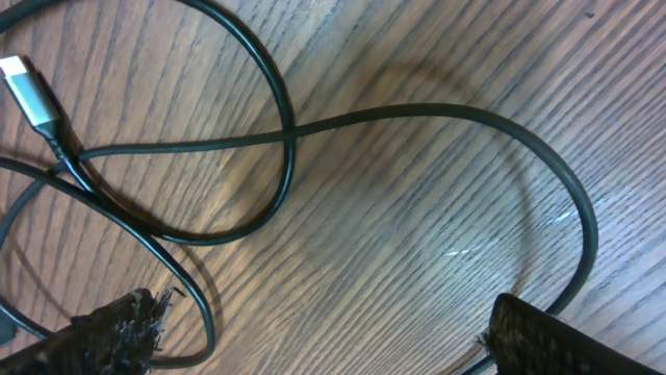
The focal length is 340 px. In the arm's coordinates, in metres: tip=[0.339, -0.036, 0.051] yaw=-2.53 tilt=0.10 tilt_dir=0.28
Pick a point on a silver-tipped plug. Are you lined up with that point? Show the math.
Silver-tipped plug: at (26, 89)
Where the gripper would land: (343, 212)
Gap right in the image ≈ -0.132 m
Gap up in the image ≈ 0.052 m
Image right, in the arm's axes = (cos(yaw), sin(yaw)) = (cos(-2.53), sin(-2.53)) = (-0.819, -0.574)
Image up, in the arm's axes = (-sin(yaw), cos(yaw)) = (0.574, -0.819)
Move = gap right · image right + gap up · image up = -0.132 · (-0.819, -0.574) + 0.052 · (0.574, -0.819) = (0.138, 0.033) m
Goal = tip + move = (0.339, -0.036) + (0.138, 0.033) = (0.477, -0.003) m
Length of the move = √(0.138² + 0.033²) = 0.142 m
Lined up (within 0.02 m)? 0.142 ≥ 0.02, so no
